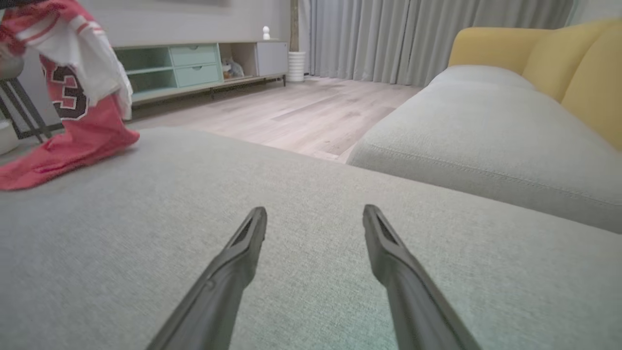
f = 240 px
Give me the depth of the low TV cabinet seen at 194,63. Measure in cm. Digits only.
193.3
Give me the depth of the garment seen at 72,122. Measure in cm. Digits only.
29.6
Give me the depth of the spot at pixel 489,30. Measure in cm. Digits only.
205.7
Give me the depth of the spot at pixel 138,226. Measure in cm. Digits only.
21.1
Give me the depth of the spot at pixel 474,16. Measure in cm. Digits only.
256.4
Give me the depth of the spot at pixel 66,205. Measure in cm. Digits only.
23.9
